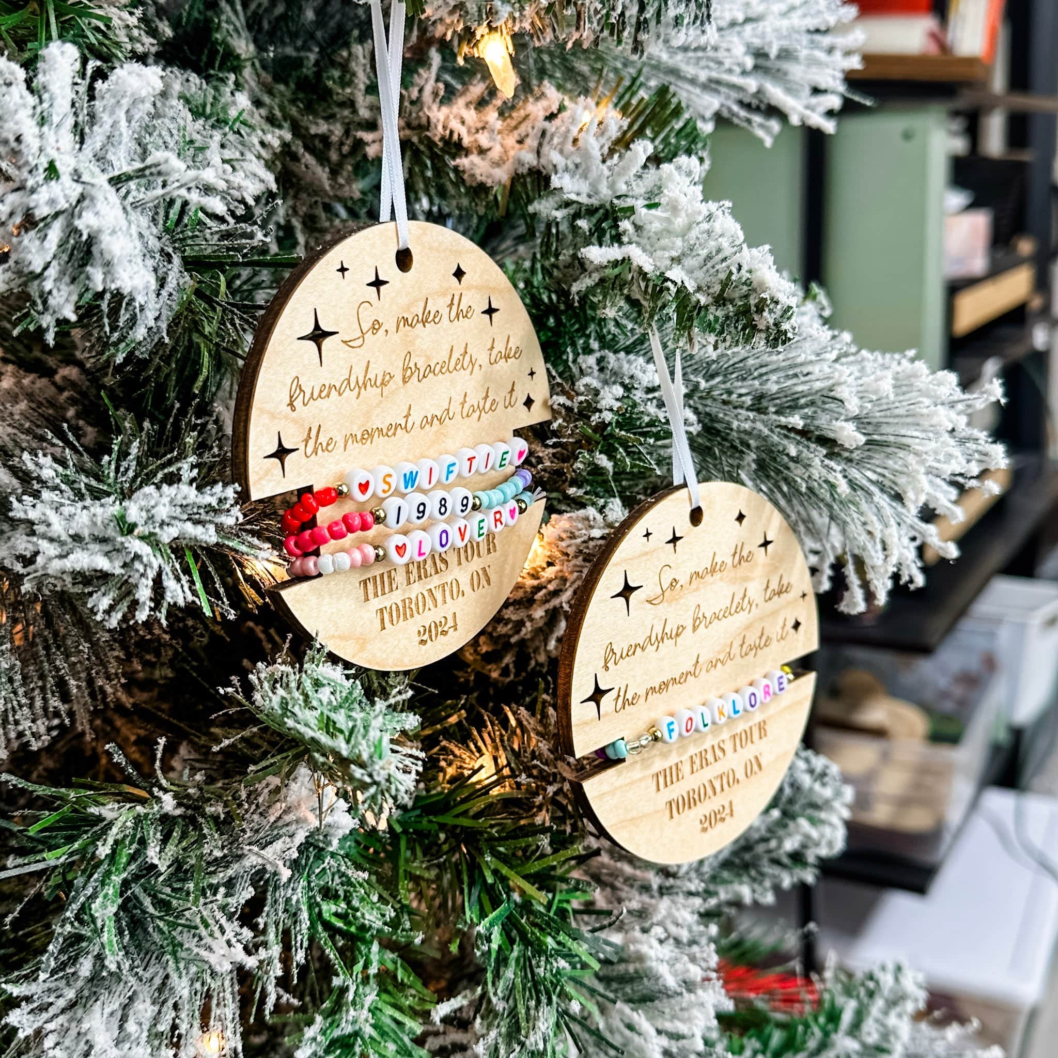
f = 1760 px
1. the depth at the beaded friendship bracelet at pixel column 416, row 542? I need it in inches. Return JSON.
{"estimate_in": 16}
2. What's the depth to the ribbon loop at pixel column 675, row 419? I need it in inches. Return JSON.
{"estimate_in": 17}
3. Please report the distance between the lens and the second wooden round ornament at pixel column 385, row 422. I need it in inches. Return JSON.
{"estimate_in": 16}
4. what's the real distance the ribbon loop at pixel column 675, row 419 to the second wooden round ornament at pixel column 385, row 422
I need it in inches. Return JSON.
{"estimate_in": 3}
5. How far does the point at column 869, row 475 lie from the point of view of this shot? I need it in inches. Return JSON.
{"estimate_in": 18}
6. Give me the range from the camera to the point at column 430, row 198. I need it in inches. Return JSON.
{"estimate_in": 18}
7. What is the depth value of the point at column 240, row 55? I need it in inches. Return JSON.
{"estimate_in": 17}
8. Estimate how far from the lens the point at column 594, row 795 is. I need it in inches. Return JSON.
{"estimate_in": 17}
